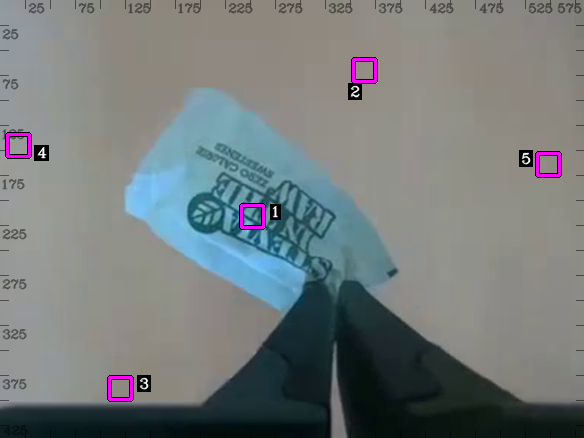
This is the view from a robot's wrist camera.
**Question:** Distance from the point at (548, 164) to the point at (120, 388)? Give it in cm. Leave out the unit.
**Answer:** 16.5

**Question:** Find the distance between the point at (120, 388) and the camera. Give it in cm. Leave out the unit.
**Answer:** 16.6

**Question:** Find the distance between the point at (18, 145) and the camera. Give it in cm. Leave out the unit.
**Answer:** 19.6

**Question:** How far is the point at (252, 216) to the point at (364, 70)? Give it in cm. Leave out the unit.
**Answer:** 9.8

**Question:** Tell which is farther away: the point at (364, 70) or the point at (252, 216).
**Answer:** point at (364, 70)

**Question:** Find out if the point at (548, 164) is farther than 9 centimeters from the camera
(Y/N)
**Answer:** Y

